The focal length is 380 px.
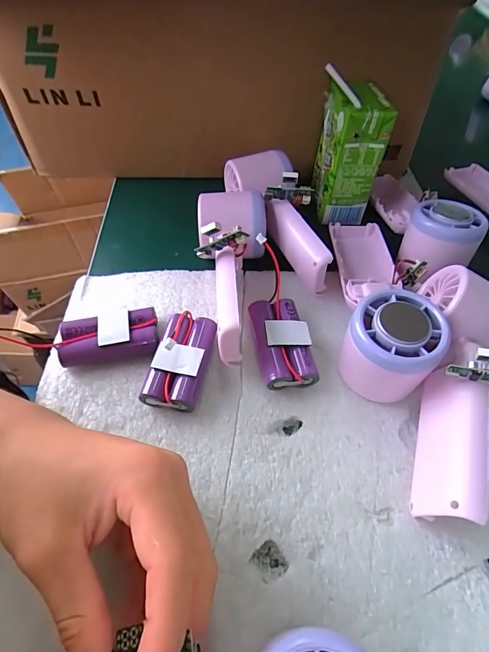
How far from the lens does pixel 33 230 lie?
655 mm

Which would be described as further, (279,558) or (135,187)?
(135,187)

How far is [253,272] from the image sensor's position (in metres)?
0.32

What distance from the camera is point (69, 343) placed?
0.25 metres

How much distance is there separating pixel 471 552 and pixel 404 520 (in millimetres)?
34

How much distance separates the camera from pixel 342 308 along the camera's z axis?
0.30 metres

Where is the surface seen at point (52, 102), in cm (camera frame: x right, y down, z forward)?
(-17.8, -20.7, 34.7)

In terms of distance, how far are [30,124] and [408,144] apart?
15.08 inches

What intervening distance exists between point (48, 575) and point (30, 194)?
0.86m

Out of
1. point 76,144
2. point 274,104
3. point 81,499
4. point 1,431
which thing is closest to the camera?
point 81,499

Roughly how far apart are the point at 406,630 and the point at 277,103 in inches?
18.45

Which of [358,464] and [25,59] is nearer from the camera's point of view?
[358,464]

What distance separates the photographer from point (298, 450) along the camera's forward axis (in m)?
0.23

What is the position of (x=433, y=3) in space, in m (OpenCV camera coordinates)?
(0.148, -0.253, 0.294)

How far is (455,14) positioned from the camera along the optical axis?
0.987 feet

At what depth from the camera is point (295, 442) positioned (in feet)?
0.77

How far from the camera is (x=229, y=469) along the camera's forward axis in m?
0.23

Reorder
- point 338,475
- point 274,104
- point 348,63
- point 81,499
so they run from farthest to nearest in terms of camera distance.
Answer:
point 274,104 → point 348,63 → point 338,475 → point 81,499

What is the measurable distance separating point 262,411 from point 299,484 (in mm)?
50

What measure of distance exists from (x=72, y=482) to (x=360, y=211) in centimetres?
34.1

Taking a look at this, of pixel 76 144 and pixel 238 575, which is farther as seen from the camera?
pixel 76 144

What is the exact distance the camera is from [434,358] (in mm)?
209

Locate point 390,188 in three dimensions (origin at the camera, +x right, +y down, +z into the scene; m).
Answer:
(0.160, -0.151, 0.412)
